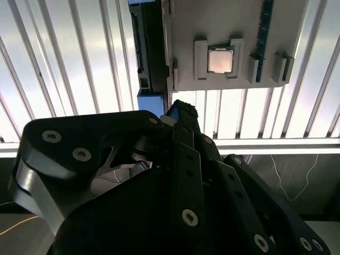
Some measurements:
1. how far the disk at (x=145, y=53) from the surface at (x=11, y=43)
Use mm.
~266 millimetres
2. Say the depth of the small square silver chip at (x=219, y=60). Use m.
~0.29 metres
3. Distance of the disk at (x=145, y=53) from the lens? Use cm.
~15 centimetres
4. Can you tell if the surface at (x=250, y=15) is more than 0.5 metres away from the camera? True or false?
false
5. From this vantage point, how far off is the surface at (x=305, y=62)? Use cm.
~30 centimetres
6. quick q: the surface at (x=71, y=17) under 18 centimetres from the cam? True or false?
false
